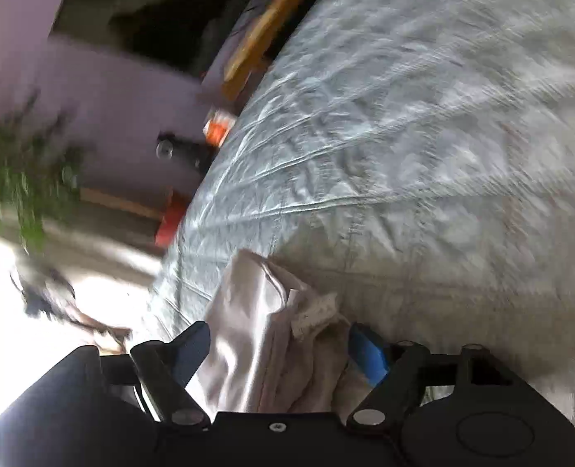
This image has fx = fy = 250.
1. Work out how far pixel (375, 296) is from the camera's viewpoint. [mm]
144 mm
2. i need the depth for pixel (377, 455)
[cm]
4.0 cm
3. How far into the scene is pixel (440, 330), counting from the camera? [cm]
10.7 cm
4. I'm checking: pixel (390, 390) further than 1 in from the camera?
yes
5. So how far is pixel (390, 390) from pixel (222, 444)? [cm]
4.5 cm
